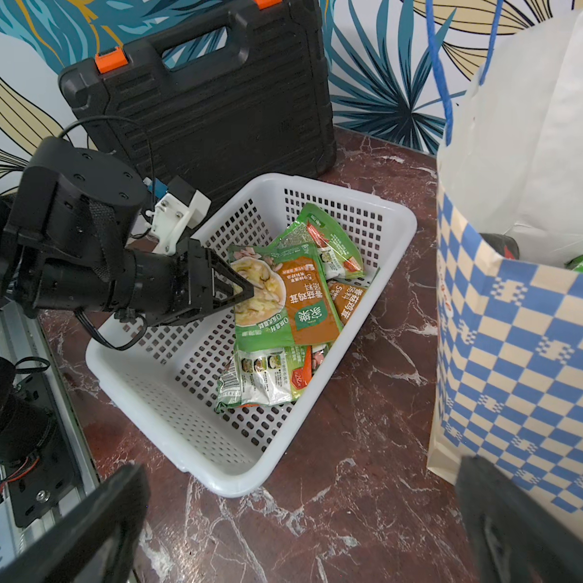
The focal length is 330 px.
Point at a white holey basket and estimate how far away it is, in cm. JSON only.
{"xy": [236, 470], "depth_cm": 28.4}
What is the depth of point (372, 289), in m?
0.342
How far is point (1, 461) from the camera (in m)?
0.400
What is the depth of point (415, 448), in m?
0.341
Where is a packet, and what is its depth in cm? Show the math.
Position in the image: (314, 227)
Opposite edges: (291, 224), (361, 276)
Size in pixels = √((361 − 291)² + (276 − 224)²) = 87 px
True size ≈ 13.3 cm
Depth = focal length × true size ÷ size in pixels = 330 × 13.3 ÷ 87 = 50.4 cm
